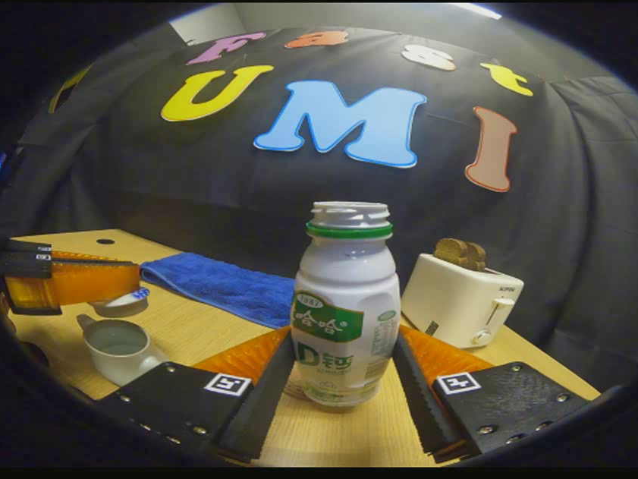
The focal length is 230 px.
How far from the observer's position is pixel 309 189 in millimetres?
467

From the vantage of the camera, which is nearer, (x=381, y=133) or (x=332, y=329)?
(x=332, y=329)

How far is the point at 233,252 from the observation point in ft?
1.690

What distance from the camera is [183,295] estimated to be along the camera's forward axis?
30.6cm

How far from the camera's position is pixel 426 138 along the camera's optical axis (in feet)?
1.375

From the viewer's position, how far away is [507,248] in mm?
423

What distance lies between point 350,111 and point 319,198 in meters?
0.240

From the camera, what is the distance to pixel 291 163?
462mm

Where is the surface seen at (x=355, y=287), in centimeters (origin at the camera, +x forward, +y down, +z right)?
(9.8, 2.4, 1.6)

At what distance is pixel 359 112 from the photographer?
425 mm

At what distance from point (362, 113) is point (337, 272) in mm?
475

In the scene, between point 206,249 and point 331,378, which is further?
point 206,249

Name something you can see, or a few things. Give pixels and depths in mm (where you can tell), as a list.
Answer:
- folded blue towel (221, 286)
- bench (327, 437)
- teapot lid (121, 305)
- water bottle (344, 307)
- white toaster (463, 300): 261 mm

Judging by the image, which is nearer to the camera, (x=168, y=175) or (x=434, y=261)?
(x=434, y=261)

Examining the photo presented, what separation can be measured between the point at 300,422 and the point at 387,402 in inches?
3.67

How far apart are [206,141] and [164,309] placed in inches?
17.99

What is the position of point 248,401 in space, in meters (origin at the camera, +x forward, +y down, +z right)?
(0.059, 0.067, -0.027)

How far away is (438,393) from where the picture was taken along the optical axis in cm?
5.7
